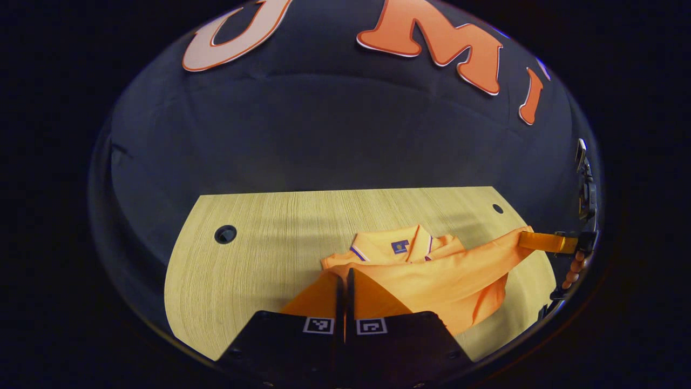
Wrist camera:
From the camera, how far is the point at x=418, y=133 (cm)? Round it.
Roughly 37 cm.
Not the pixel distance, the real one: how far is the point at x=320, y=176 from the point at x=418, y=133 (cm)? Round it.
I get 28 cm.
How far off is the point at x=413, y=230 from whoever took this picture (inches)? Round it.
Roughly 15 in from the viewpoint.
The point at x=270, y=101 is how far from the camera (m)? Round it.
The camera is 0.27 m from the point at x=270, y=101.
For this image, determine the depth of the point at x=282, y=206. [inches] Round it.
Maybe 17 in.
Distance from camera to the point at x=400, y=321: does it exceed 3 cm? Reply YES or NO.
YES
